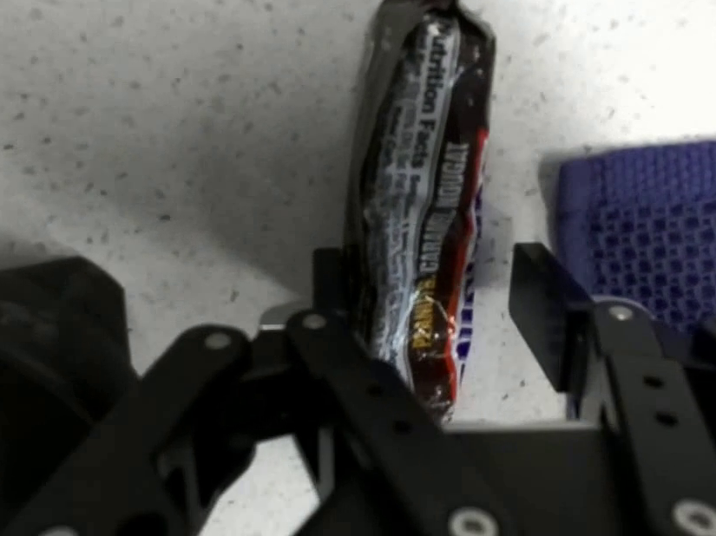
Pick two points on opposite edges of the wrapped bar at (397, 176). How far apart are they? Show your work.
Real size ≈ 2.9 cm
Endpoints: (351, 172), (481, 184)
Apparent size = √((481 - 351)² + (184 - 172)²) = 131 px
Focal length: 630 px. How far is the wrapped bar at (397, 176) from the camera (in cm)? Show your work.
Distance from the camera = focal length × real size / apparent size = 630 × 2.9 / 131 = 13.9 cm
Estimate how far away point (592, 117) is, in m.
0.160
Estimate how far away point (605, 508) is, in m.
0.080
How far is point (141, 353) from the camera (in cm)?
18.9
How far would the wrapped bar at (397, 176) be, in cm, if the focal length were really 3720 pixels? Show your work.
Distance from the camera = focal length × real size / apparent size = 3720 × 2.9 / 131 = 82.4 cm
